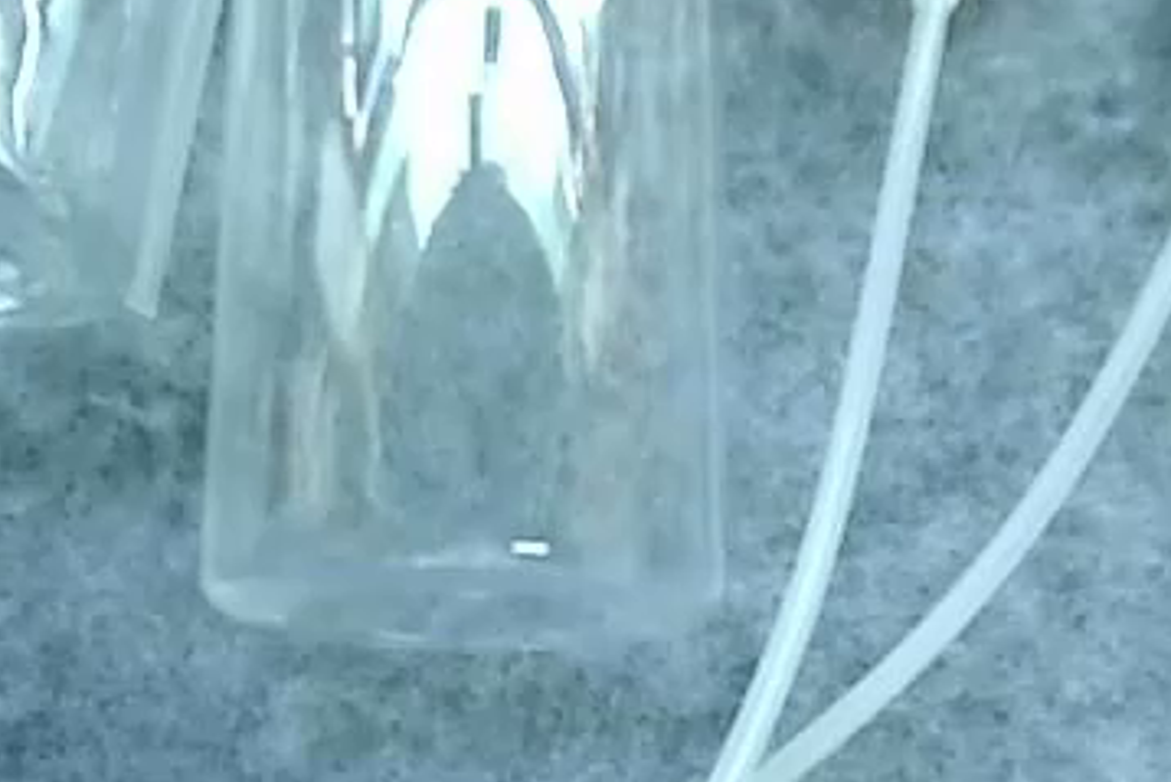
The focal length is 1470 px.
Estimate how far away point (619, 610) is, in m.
0.139
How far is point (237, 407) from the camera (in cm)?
14.2
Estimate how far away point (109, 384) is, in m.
0.143
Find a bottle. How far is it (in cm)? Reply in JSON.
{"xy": [469, 404], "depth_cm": 14.2}
